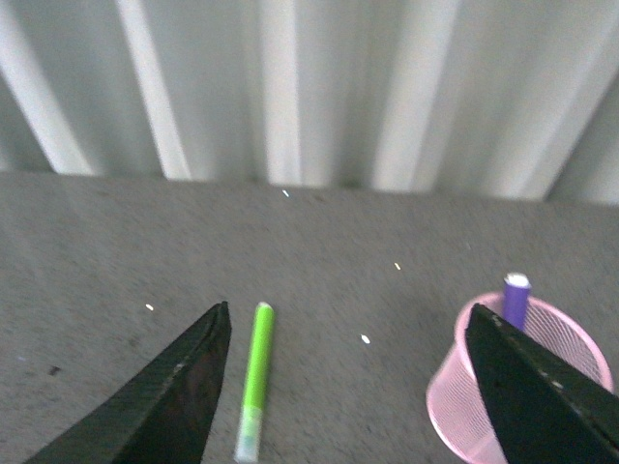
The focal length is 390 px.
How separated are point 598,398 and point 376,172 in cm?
48.1

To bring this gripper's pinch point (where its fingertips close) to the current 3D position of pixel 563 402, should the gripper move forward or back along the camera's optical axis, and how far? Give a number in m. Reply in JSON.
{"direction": "back", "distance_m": 0.035}

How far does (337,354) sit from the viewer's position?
1.132 ft

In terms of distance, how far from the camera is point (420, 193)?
53.4cm

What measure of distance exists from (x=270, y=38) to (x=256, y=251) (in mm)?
228

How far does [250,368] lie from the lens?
0.322m

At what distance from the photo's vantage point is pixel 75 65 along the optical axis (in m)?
0.452

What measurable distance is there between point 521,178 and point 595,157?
0.112m

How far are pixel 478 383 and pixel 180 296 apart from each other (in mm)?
340

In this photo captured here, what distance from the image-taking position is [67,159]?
51.9 centimetres

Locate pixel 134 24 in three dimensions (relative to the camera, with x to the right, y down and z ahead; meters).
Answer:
(-0.176, -0.214, 0.384)

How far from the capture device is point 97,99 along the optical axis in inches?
19.25

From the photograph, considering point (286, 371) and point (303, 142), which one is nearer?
point (286, 371)

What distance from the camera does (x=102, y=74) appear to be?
1.556 feet

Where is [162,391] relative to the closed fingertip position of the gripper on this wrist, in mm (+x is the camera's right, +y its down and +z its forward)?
(-35, 6, -34)

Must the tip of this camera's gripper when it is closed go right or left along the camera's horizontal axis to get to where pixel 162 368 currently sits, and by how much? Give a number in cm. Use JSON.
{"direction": "left", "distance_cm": 3.7}

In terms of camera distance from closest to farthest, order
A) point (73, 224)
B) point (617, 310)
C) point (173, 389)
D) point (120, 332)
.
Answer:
point (173, 389)
point (120, 332)
point (617, 310)
point (73, 224)

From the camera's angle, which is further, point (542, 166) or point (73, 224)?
point (542, 166)

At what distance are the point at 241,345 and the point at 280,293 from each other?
0.229ft

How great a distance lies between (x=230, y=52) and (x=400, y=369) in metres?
0.395

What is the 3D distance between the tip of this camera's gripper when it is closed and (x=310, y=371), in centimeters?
24.8

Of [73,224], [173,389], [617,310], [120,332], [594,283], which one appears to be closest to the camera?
[173,389]

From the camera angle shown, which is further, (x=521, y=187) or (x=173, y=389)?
(x=521, y=187)

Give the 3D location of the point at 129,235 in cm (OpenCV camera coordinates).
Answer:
(-21.2, -0.3, 45.1)

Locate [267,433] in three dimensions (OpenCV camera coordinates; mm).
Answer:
(-32, 149, 293)

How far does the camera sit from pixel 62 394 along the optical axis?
309mm

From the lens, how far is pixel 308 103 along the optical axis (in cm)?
43.8
